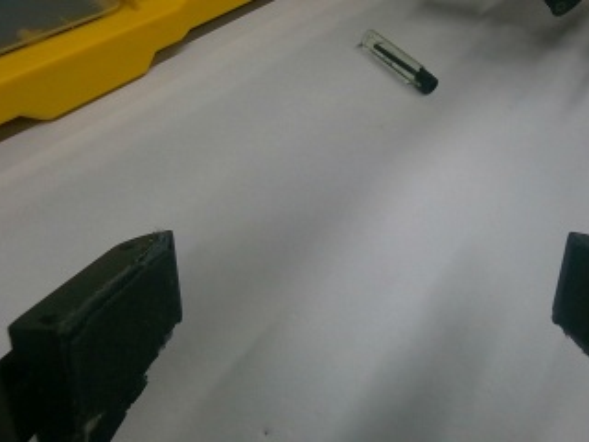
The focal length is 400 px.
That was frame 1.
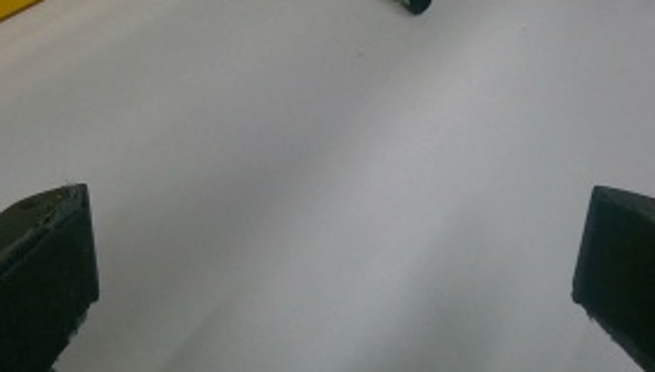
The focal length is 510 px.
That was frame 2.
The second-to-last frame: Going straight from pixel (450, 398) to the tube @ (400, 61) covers 16 cm.
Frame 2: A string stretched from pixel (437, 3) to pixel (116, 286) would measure 17 cm.
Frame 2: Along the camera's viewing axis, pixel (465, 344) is 13 cm out.
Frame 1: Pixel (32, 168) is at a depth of 17 cm.
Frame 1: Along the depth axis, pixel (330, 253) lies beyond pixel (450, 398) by 3 cm.
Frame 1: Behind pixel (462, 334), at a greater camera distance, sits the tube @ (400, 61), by 8 cm.
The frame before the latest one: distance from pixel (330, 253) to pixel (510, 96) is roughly 14 cm
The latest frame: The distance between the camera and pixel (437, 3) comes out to 22 cm.
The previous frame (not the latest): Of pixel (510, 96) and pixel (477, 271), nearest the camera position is pixel (477, 271).
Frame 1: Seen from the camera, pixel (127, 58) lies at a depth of 19 cm.
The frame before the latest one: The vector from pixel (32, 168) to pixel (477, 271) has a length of 18 cm.
